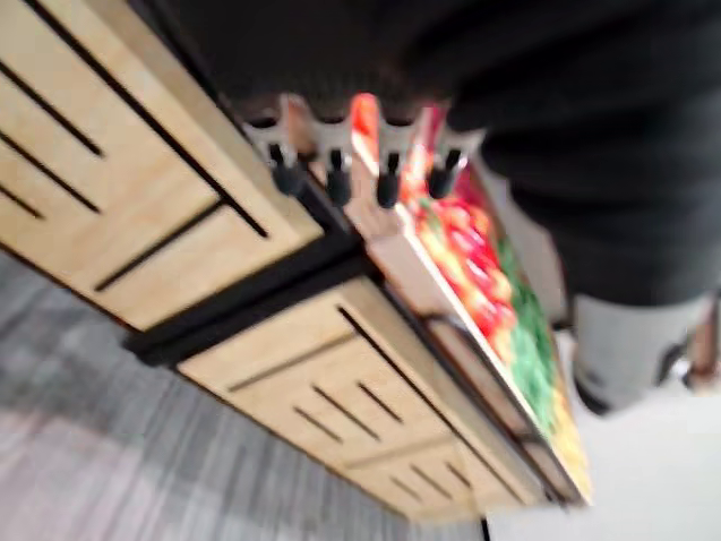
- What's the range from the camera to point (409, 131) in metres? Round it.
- The camera is 0.13 m from point (409, 131).
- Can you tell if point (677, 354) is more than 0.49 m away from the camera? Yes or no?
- no
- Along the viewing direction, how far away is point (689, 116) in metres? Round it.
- The camera is 0.07 m from point (689, 116).
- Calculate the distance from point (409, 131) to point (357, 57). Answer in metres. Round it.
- My estimate is 0.07 m.
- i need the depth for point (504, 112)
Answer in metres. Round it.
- Point (504, 112) sits about 0.06 m away.
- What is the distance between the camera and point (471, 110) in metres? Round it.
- Point (471, 110) sits about 0.06 m away.
